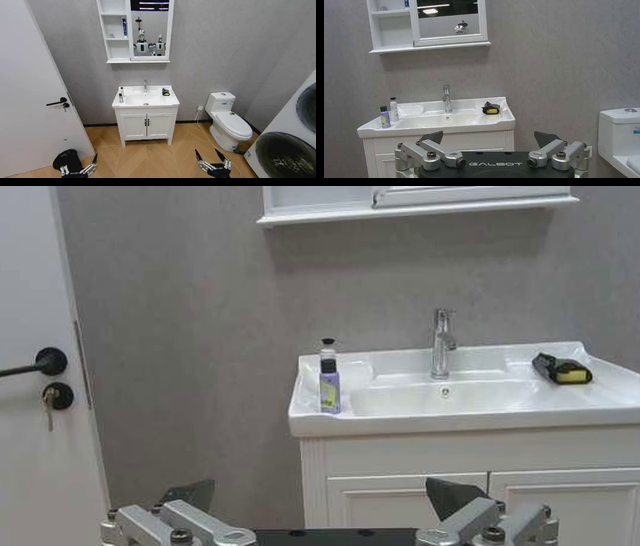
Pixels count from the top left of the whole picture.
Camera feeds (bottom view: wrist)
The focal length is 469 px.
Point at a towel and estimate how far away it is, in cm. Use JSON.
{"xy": [562, 369], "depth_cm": 115.8}
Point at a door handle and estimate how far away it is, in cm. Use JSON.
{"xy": [20, 369], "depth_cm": 80.0}
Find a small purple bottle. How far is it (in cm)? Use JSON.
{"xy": [330, 386], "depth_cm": 102.7}
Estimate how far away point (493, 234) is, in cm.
126.5
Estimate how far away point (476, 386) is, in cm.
124.5
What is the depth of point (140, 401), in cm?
144.4
